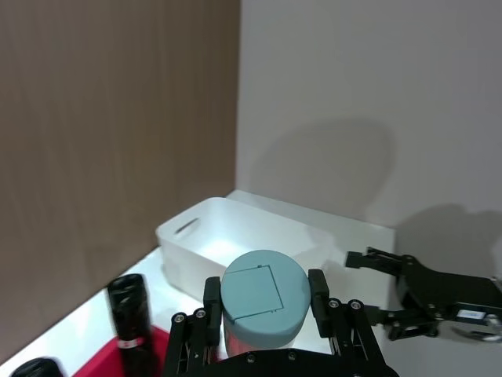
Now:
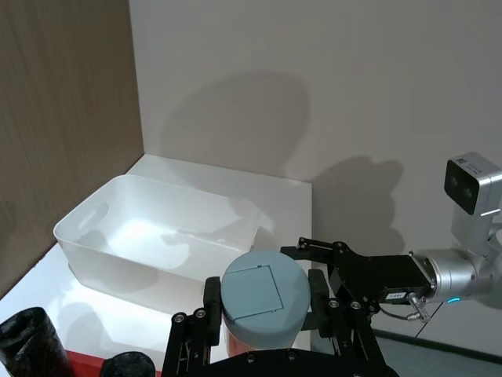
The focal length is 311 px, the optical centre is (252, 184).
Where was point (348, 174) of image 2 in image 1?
[437, 223]
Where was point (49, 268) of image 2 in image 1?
[147, 267]
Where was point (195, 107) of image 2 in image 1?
[284, 148]
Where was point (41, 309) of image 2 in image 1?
[141, 277]
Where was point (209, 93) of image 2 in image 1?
[297, 137]
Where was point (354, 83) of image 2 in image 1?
[443, 128]
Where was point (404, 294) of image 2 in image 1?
[481, 314]
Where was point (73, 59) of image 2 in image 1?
[191, 102]
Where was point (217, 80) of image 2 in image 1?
[305, 125]
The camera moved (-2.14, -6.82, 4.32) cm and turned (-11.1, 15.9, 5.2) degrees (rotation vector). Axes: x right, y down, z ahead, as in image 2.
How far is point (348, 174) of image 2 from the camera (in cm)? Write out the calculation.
In image 1: (437, 223)
Lens distortion: small
With the camera's turn undone = (437, 223) rotated by (11.1, -15.9, -5.2) degrees = (334, 150)
Parallax in y = 150 - 174 = -24 px
Pixels from centre = 150 - 184 = -34 px
Depth = (focal length * move down - pixels from centre * move ahead) / parallax = (311 * (-6.82) - (-34) * 4.32) / (-24) = (-2121.02 - (-146.88)) / (-24) = -1974.14 / (-24) = 82.3 cm
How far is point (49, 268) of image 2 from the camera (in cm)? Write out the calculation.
In image 1: (147, 267)
Lens distortion: small
With the camera's turn undone = (147, 267) rotated by (11.1, -15.9, -5.2) degrees = (51, 226)
Parallax in y = 226 - 268 = -42 px
Pixels from centre = 226 - 184 = 42 px
Depth = (focal length * move down - pixels from centre * move ahead) / parallax = (311 * (-6.82) - 42 * 4.32) / (-42) = (-2121.02 - 181.44) / (-42) = -2302.46 / (-42) = 54.8 cm
